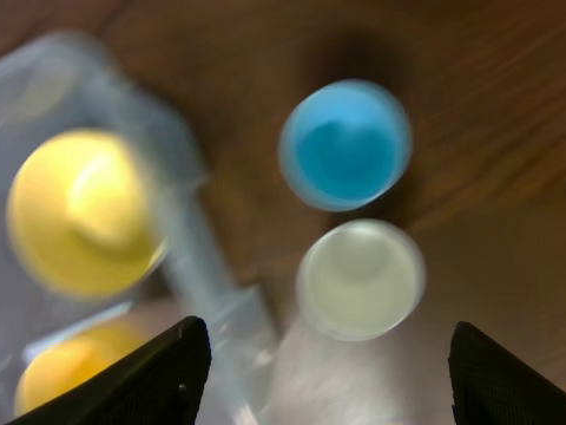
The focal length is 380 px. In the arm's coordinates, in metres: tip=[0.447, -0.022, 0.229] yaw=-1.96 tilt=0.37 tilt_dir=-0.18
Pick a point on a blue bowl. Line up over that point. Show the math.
Blue bowl: pixel (344, 149)
Going straight down, the gripper lands at: (344, 247)
Error right in the picture ≈ -0.001 m
Error up in the picture ≈ 0.066 m
Picture right, in the arm's axes = (cos(yaw), sin(yaw)) = (cos(-1.96), sin(-1.96)) = (-0.379, -0.925)
Picture up, in the arm's axes = (-sin(yaw), cos(yaw)) = (0.925, -0.379)
Move = error right × picture right + error up × picture up = -0.001 × (-0.379, -0.925) + 0.066 × (0.925, -0.379) = (0.061, -0.024) m
Target = tip + move = (0.447, -0.022) + (0.061, -0.024) = (0.508, -0.046) m
Length of the move = √(0.061² + (-0.024)²) = 0.066 m
Lined up already (within 0.02 m)? 0.066 ≥ 0.02, so no
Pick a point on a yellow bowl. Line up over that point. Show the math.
Yellow bowl: pixel (87, 248)
Going straight down, the gripper lands at: (344, 247)
Error right in the picture ≈ -0.213 m
Error up in the picture ≈ -0.013 m
Picture right, in the arm's axes = (cos(yaw), sin(yaw)) = (cos(-1.96), sin(-1.96)) = (-0.379, -0.925)
Picture up, in the arm's axes = (-sin(yaw), cos(yaw)) = (0.925, -0.379)
Move = error right × picture right + error up × picture up = -0.213 × (-0.379, -0.925) + (-0.013) × (0.925, -0.379) = (0.069, 0.202) m
Target = tip + move = (0.447, -0.022) + (0.069, 0.202) = (0.516, 0.180) m
Length of the move = √(0.069² + 0.202²) = 0.213 m
Lined up already (within 0.02 m)? 0.213 ≥ 0.02, so no
